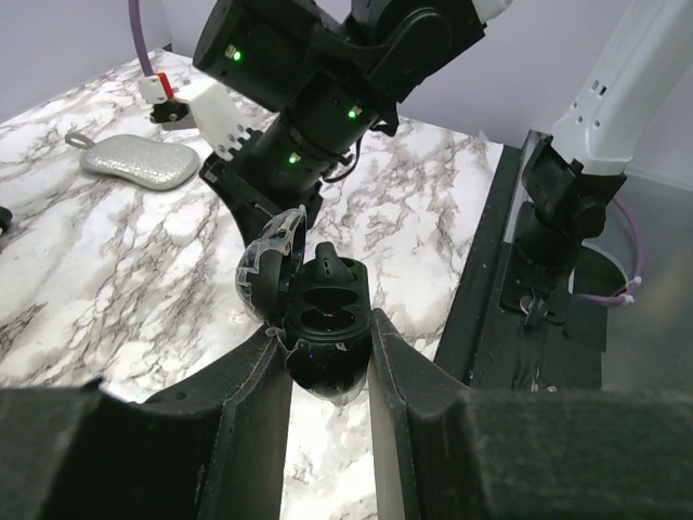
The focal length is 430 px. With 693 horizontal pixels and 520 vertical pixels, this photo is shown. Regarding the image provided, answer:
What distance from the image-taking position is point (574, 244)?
455mm

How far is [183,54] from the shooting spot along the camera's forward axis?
0.89 metres

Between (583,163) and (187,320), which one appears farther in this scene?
(187,320)

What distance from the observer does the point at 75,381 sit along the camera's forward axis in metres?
0.37

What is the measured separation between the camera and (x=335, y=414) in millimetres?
369

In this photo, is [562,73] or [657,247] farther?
[562,73]

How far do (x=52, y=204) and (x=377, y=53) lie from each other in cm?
46.9

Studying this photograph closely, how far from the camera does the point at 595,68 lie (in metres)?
0.36

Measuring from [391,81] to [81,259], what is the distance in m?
0.39

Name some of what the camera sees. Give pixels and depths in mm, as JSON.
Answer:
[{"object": "open charging case", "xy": [325, 325], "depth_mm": 116}]

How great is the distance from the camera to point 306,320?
11.6 centimetres

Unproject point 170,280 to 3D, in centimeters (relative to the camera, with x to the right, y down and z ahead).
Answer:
(-19.2, 1.6, 45.4)

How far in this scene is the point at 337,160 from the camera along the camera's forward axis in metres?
0.32

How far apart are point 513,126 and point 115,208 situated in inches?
24.63

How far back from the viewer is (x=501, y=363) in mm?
417

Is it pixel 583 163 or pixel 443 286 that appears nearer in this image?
pixel 583 163

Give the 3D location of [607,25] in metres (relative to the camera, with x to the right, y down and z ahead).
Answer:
(0.356, -0.330, 0.578)

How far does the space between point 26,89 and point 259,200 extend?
0.58m
